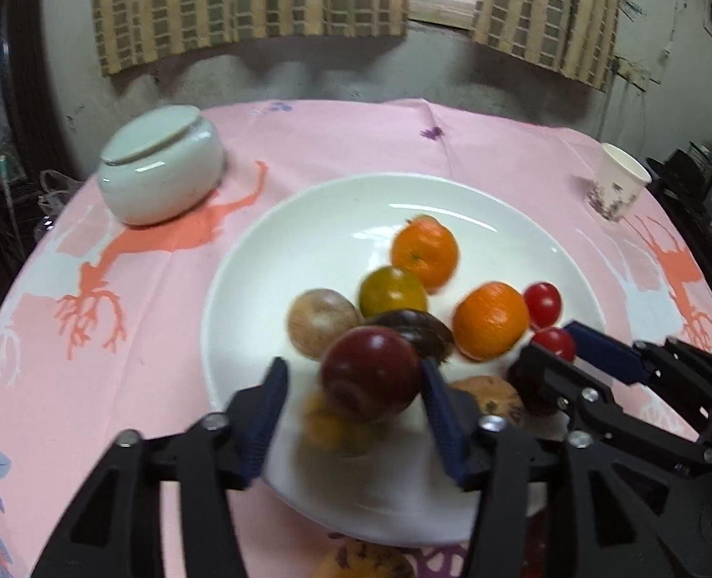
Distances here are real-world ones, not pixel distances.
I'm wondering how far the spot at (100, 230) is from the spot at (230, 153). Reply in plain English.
My estimate is 17.4 centimetres.
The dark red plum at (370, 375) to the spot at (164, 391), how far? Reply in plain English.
About 13.9 centimetres.
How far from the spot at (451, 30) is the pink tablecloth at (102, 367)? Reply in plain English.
My estimate is 98.6 centimetres.
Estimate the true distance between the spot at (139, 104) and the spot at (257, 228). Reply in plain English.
Approximately 101.4 centimetres.
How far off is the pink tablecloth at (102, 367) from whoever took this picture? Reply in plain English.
Depth: 15.7 centimetres.
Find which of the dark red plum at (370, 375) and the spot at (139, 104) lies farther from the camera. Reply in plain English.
The spot at (139, 104) is further.
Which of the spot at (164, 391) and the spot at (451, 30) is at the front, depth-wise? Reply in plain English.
That would be the spot at (164, 391).
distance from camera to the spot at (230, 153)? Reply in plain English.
Roughly 31.0 centimetres.
